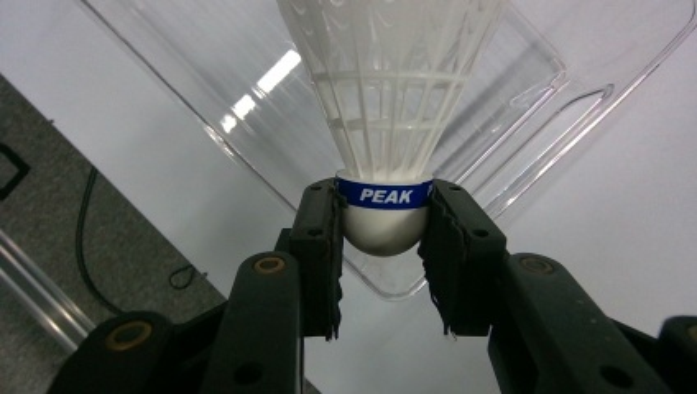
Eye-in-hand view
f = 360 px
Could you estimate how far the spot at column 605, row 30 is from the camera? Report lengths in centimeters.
19.8 cm
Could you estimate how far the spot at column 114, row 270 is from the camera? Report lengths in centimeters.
88.5 cm
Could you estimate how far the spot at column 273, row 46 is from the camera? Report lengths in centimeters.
19.9 cm
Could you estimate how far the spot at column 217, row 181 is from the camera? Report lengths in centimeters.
20.3 cm
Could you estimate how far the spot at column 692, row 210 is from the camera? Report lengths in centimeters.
20.3 cm
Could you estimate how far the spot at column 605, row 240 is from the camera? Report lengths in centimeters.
20.5 cm
